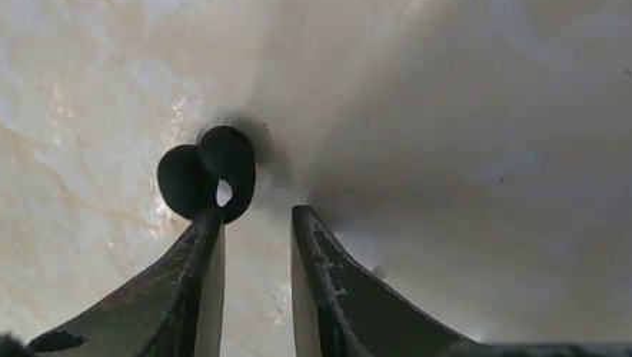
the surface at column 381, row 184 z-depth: 14 centimetres
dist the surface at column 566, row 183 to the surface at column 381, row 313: 5 centimetres
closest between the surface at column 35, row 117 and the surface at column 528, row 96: the surface at column 528, row 96
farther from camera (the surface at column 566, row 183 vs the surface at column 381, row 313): the surface at column 566, row 183
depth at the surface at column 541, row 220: 12 centimetres
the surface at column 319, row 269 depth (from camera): 10 centimetres
